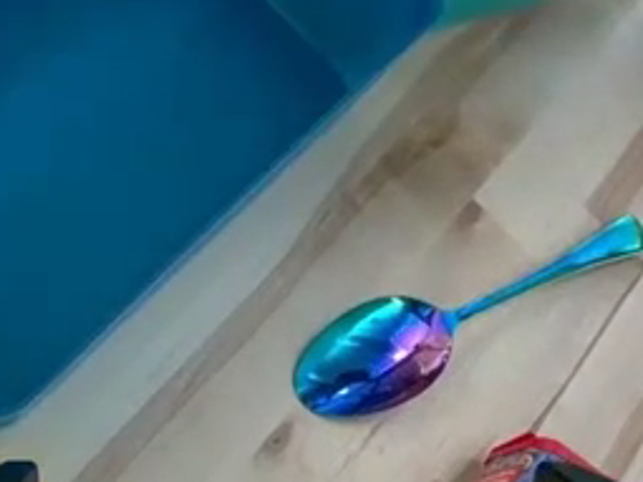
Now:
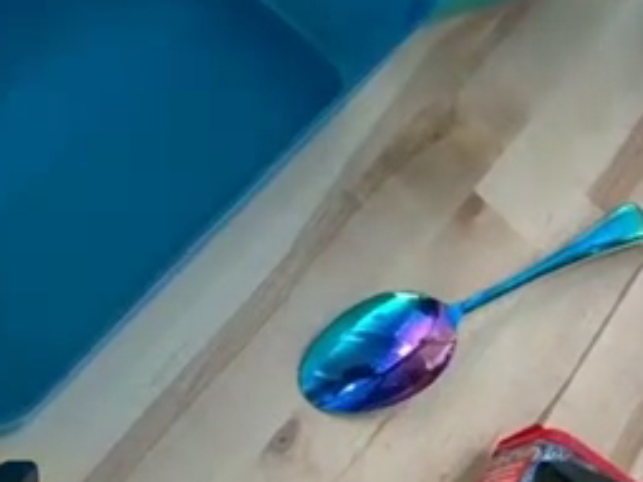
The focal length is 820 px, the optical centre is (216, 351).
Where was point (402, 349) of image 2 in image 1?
[397, 354]
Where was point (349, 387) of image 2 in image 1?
[343, 390]
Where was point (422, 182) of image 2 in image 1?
[422, 188]
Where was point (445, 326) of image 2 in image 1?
[440, 332]
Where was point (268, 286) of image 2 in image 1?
[266, 287]
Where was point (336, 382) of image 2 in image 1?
[330, 385]
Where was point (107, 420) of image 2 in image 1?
[101, 416]
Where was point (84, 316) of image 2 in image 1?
[81, 312]
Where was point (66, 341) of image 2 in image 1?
[63, 337]
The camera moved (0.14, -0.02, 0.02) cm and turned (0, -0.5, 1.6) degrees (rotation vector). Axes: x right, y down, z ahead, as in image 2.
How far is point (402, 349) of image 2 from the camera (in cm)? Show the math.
In image 1: (397, 354)
Lens distortion: small
With the camera's turn undone = (397, 354) rotated by (0, 0.5, -1.6) degrees = (405, 349)
Parallax in x = 405 - 402 = 3 px, too small to triangulate
Depth: about 32.3 cm
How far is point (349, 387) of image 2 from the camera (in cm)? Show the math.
In image 1: (343, 390)
Lens distortion: small
With the camera's turn undone = (343, 390) rotated by (0, 0.5, -1.6) degrees = (351, 386)
Parallax in x = 351 - 349 = 2 px, too small to triangulate
Depth: about 32.5 cm
